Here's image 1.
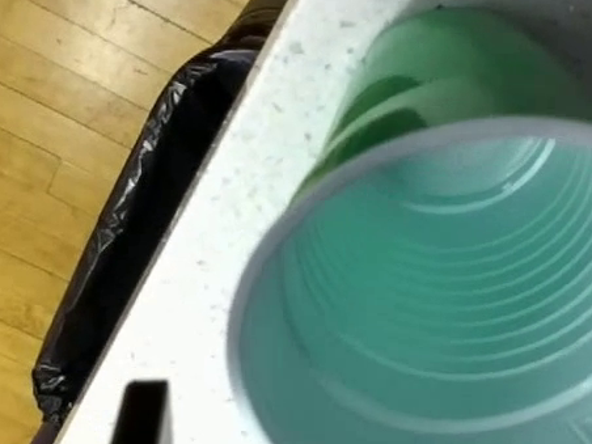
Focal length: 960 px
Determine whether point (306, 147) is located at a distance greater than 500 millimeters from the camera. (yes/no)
No

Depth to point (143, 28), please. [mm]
1108

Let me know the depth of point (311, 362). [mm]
213

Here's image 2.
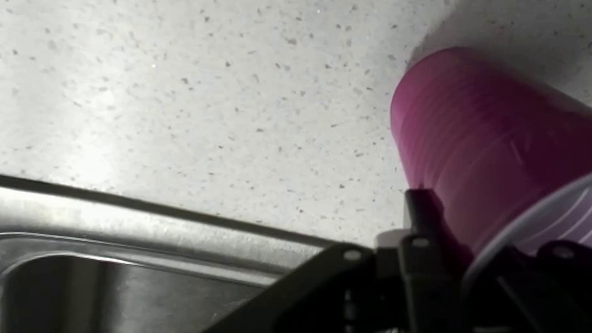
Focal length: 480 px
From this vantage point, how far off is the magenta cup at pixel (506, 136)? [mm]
124

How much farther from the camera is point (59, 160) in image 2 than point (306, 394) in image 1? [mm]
43

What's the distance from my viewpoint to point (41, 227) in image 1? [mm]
1241

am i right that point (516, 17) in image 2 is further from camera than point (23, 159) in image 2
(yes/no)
No

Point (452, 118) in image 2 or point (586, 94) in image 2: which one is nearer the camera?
point (452, 118) in image 2

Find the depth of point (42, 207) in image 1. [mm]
1226

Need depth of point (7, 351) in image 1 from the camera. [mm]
1339

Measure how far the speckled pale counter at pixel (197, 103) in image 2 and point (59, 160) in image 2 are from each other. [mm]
76

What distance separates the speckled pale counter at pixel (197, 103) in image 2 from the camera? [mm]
230

